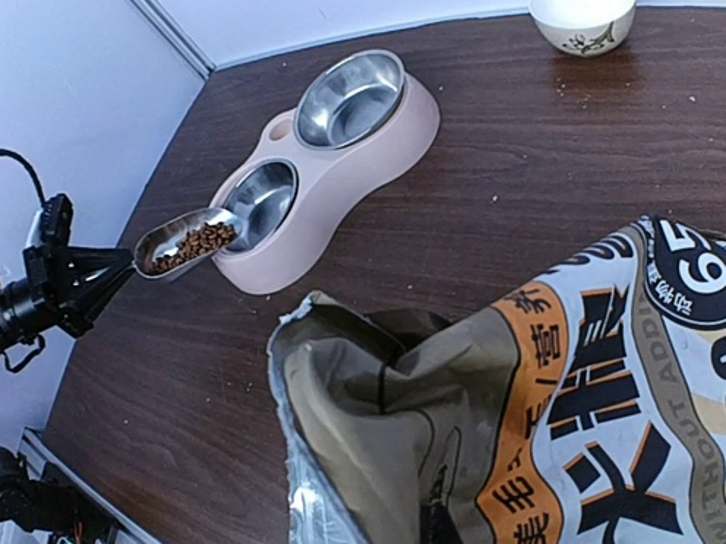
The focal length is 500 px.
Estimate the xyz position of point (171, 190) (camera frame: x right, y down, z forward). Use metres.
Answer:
(-0.296, -0.122, 0.722)

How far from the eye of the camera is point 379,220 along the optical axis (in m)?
0.495

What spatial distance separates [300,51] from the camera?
0.733 meters

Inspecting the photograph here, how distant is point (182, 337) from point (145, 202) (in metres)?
0.300

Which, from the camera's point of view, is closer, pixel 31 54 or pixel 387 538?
pixel 387 538

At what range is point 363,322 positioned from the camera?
3.61 inches

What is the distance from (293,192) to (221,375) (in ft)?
0.669

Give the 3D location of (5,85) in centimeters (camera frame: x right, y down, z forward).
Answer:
(-54.4, -27.1, 57.7)

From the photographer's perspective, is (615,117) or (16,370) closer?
(615,117)

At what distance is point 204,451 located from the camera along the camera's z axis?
1.538 feet

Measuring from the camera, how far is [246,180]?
0.553m

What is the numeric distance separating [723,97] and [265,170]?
490 millimetres

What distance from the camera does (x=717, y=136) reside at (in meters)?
0.356

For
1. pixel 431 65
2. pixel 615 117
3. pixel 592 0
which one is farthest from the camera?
pixel 431 65

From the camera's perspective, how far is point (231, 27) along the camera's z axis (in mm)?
770

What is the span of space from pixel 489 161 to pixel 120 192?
24.69 inches

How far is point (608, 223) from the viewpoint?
0.377 meters

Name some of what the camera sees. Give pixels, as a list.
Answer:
- bag (635,394)
